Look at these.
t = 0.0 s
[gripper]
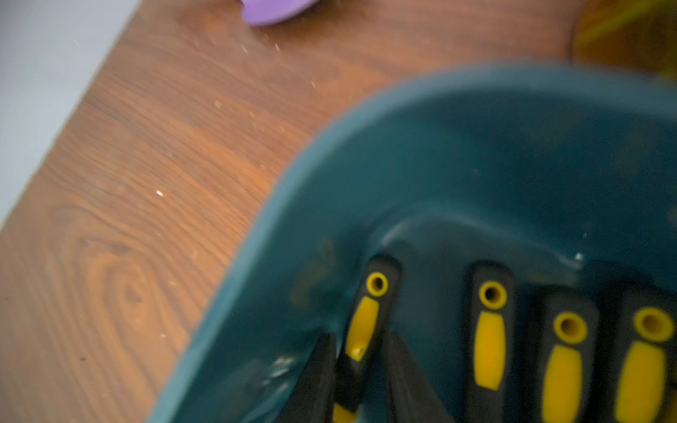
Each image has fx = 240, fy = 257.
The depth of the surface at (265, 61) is 0.18 metres.
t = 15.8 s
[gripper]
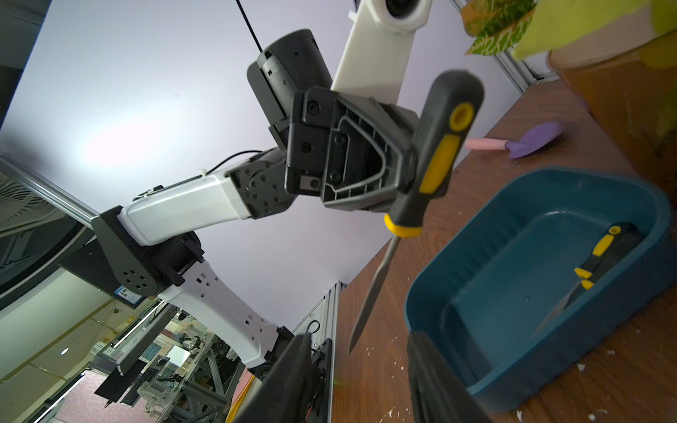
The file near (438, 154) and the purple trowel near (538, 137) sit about 0.44 metres from each other.
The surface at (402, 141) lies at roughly 0.11 metres from the camera.
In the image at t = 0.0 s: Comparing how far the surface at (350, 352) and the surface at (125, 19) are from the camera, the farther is the surface at (125, 19).
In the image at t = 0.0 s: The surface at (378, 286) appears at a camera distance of 0.09 metres.
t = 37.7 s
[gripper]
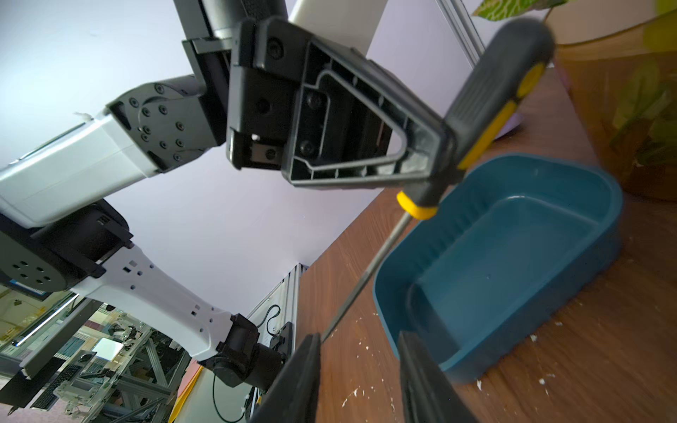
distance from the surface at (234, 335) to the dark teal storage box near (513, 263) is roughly 0.44 metres
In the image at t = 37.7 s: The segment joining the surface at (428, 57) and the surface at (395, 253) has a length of 0.50 metres.
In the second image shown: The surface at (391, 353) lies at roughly 0.40 metres from the camera.
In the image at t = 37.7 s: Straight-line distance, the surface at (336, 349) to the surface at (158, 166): 0.36 metres.
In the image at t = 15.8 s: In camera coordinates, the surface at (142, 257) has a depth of 0.32 metres.
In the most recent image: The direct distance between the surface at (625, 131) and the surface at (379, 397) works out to 0.36 metres.
